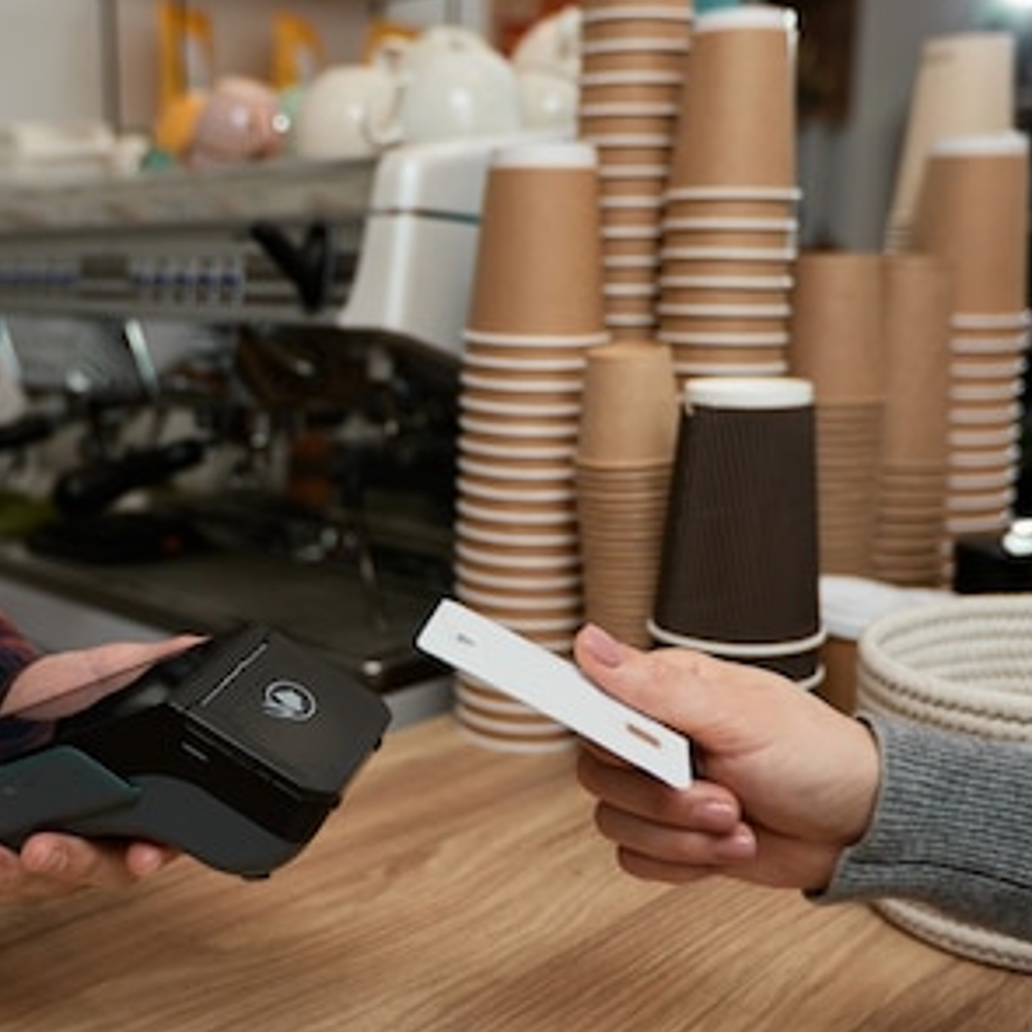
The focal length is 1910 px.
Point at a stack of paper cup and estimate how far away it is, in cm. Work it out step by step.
Pixel: (526, 418)
Edge pixels: (505, 746), (540, 145)
Apparent size = sqrt((540 - 505)^2 + (746 - 145)^2) = 602 px
Actual size ≈ 28.8 cm
Distance from the camera = focal length * actual size / apparent size = 1910 * 28.8 / 602 = 91.4 cm
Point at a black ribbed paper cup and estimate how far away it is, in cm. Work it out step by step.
Pixel: (743, 526)
Edge pixels: (746, 379), (746, 662)
Apparent size = 662 - 379 = 283 px
Actual size ≈ 12.2 cm
Distance from the camera = focal length * actual size / apparent size = 1910 * 12.2 / 283 = 82.3 cm
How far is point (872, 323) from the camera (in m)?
0.944
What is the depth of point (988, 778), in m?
0.624
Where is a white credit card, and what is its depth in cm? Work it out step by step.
Pixel: (550, 690)
Edge pixels: (425, 620), (687, 767)
Apparent size = sqrt((687 - 425)^2 + (767 - 620)^2) = 300 px
Actual size ≈ 9.4 cm
Distance from the camera = focal length * actual size / apparent size = 1910 * 9.4 / 300 = 59.8 cm
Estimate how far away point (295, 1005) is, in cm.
68.0
